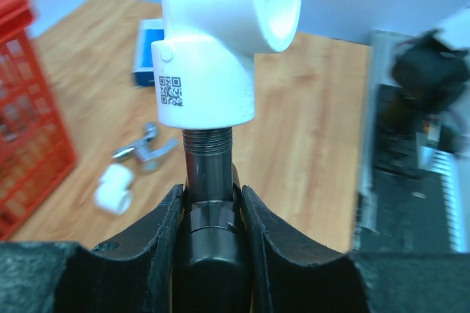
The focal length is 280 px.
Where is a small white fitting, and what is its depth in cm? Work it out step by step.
Position in the image: (113, 195)
Endpoints: (108, 211), (123, 165)
Size in the image = √((123 − 108)² + (211 − 165)²) = 48 px
Real size ≈ 6.2 cm
Distance from the camera = focal length × real size / size in the image = 280 × 6.2 / 48 = 36.2 cm
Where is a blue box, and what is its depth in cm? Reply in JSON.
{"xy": [151, 26], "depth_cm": 59.7}
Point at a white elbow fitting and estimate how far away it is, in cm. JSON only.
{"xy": [219, 30], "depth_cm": 8.2}
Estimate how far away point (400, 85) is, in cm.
38.8
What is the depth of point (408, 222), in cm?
36.9
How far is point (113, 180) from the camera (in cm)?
36.9
